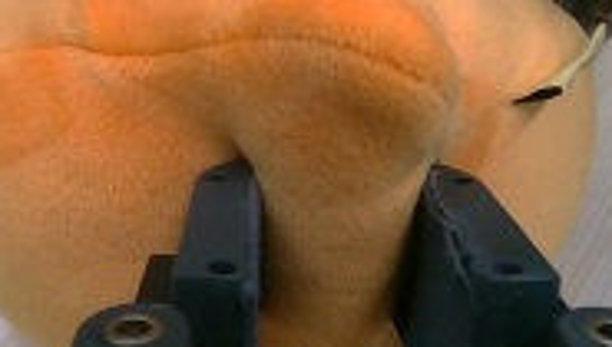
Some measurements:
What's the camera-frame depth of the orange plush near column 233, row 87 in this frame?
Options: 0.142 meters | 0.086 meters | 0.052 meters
0.086 meters
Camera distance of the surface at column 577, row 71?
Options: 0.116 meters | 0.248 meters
0.116 meters
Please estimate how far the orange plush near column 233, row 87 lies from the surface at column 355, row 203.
0.020 meters.
